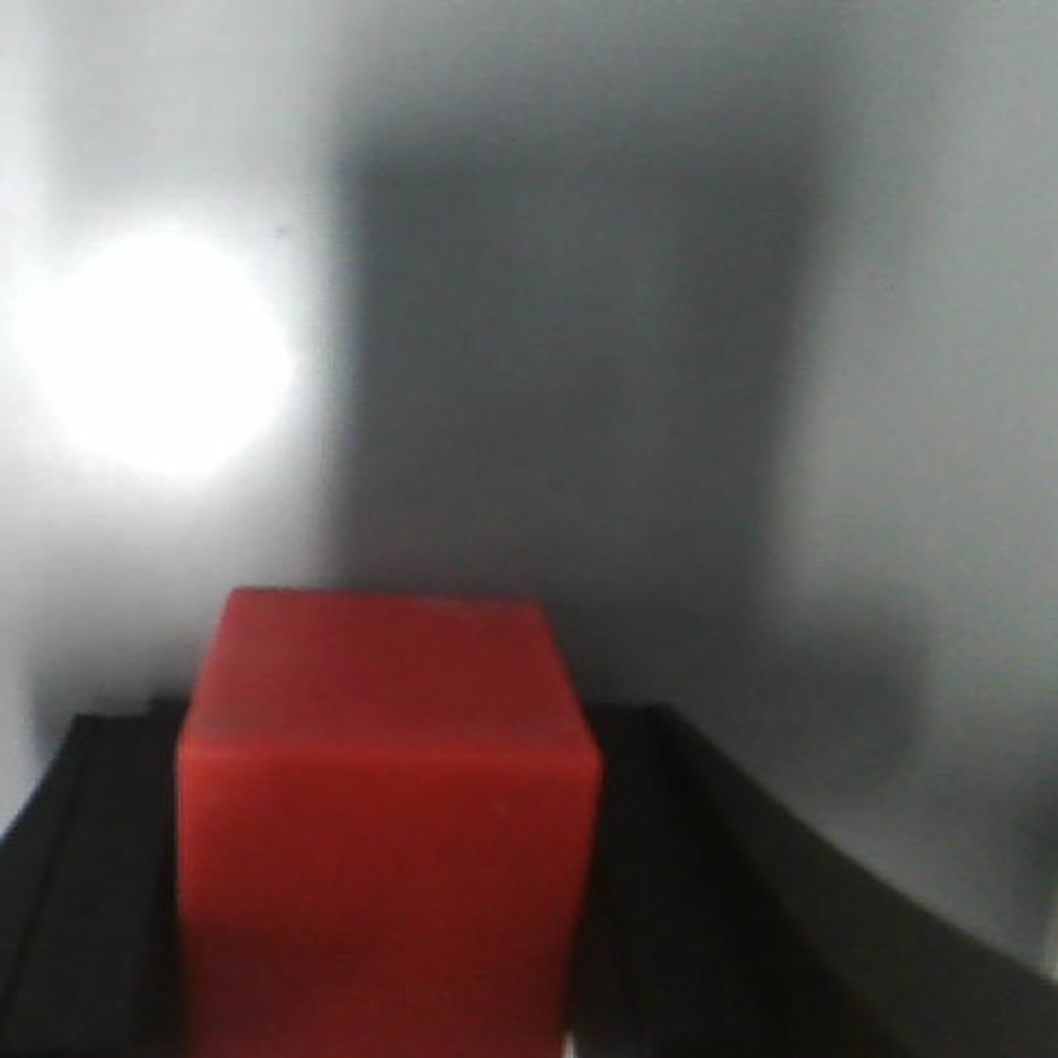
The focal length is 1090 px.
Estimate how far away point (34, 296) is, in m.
0.12
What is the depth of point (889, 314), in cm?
11.3
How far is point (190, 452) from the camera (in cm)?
12.1
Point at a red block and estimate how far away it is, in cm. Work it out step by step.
Position in the image: (393, 761)
Edges: (179, 824), (591, 824)
Span in the image = 591 - 179 = 412 px
Physical span ≈ 3.4 cm
Depth = focal length * physical span / span in the image = 1090 * 3.4 / 412 = 9.0 cm
